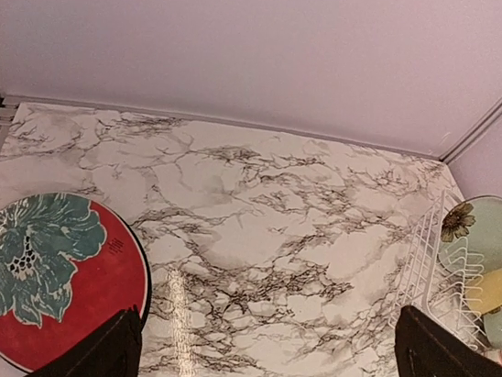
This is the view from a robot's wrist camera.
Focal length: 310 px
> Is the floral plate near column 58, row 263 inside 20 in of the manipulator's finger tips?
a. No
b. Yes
b
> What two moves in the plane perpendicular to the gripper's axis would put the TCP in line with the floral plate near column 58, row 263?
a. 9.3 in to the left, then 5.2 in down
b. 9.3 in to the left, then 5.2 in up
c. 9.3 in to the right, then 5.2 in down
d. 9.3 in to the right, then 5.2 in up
a
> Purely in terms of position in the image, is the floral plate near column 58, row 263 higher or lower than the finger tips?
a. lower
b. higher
b
